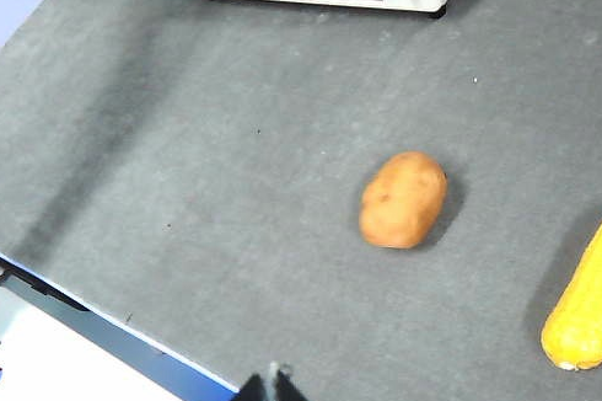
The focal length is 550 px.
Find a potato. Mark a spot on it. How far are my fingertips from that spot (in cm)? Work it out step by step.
Where the fingertips would meet: at (269, 386), depth ≈ 13.4 cm
Potato: at (403, 196), depth ≈ 44.0 cm
Forward = object depth − fingertip depth = 44.0 − 13.4 = 30.6 cm
Right of the fingertips ≈ 10.6 cm
Down from the fingertips ≈ -9.2 cm
Total distance = √(forward² + right² + down²) = √(30.6² + 10.6² + (-9.2)²) = 33.7 cm
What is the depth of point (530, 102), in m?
0.502
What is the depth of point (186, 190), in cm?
60.3
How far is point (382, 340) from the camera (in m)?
0.449
